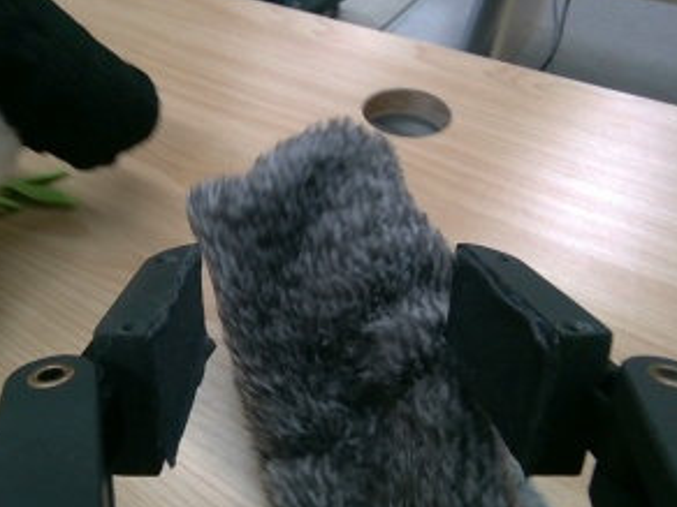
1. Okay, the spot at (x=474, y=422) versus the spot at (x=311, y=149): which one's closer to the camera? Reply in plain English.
Of the spot at (x=311, y=149) and the spot at (x=474, y=422), the one nearer the lens is the spot at (x=474, y=422).
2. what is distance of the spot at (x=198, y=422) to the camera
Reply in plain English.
The spot at (x=198, y=422) has a depth from the camera of 161 mm.
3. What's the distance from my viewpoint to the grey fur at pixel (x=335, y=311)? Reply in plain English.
The camera's distance to the grey fur at pixel (x=335, y=311) comes out to 127 mm.
